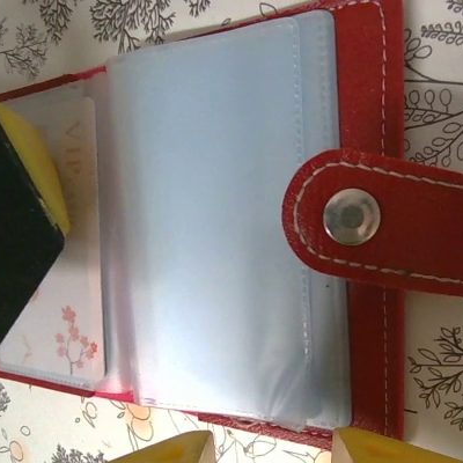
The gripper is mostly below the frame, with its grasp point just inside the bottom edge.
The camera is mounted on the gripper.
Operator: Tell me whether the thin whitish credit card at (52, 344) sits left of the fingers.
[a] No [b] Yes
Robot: [b] Yes
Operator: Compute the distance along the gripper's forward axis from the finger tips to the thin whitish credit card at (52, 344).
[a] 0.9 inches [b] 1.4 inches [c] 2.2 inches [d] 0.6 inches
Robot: [c] 2.2 inches
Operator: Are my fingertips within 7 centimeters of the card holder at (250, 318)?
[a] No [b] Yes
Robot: [b] Yes
